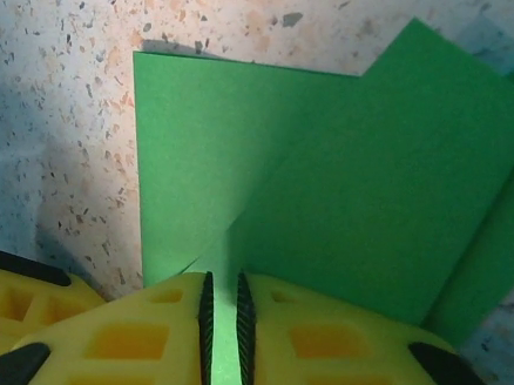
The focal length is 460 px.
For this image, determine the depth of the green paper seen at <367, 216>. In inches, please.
Looks like 2.7 inches.
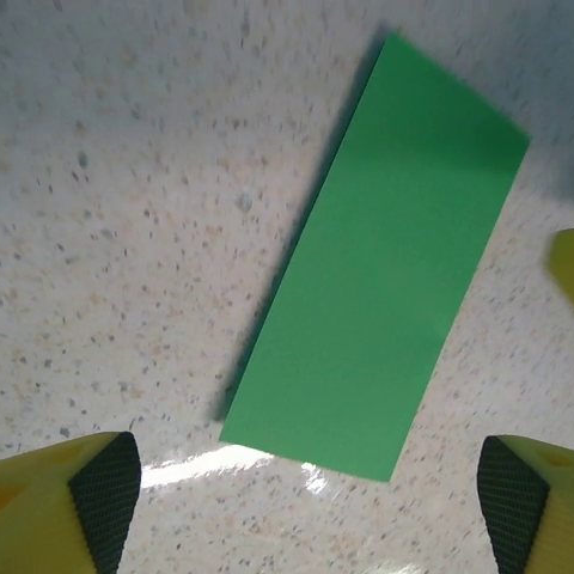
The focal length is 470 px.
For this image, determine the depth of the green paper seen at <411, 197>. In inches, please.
Looks like 9.2 inches.
